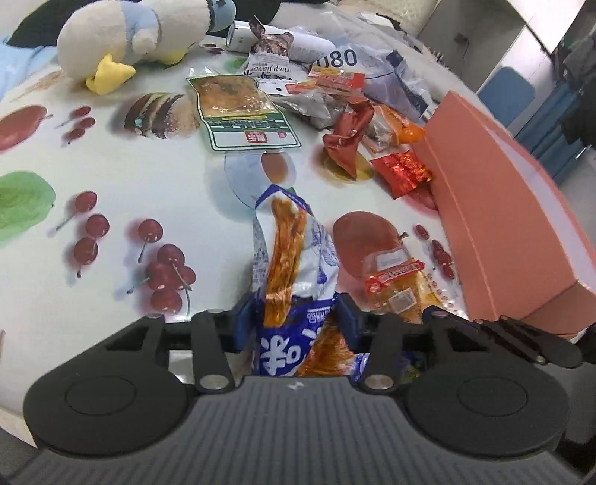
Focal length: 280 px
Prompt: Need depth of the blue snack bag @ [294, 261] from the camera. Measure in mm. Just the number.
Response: 125

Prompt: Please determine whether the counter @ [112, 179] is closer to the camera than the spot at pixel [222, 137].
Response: yes

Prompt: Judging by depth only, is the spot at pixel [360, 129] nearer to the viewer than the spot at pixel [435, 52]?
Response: yes

